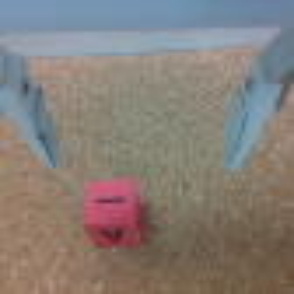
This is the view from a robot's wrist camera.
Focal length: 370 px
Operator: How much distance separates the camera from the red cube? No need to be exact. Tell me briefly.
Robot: The camera is 24 cm from the red cube.
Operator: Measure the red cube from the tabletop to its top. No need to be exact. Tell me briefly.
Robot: It's 4 cm tall.
